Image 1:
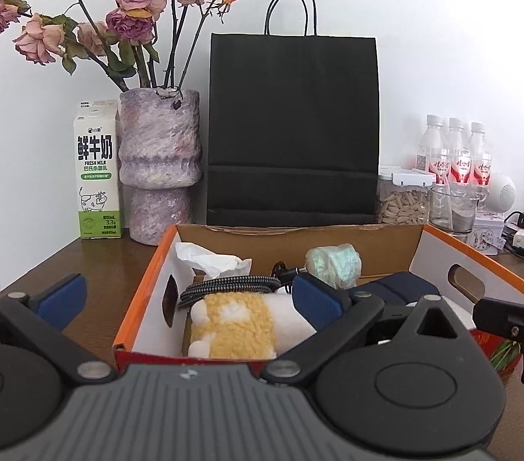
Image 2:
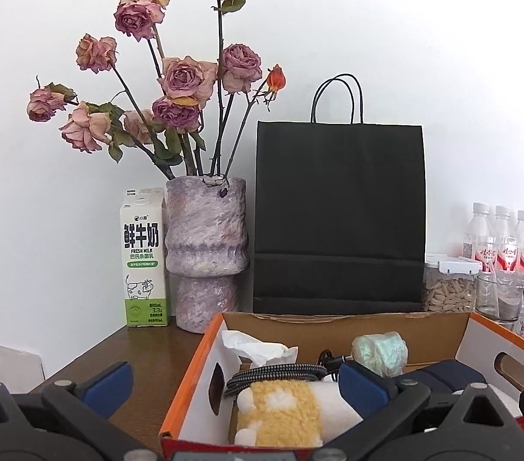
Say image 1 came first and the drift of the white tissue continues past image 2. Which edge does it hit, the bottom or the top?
The bottom.
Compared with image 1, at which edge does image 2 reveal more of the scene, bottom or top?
Top.
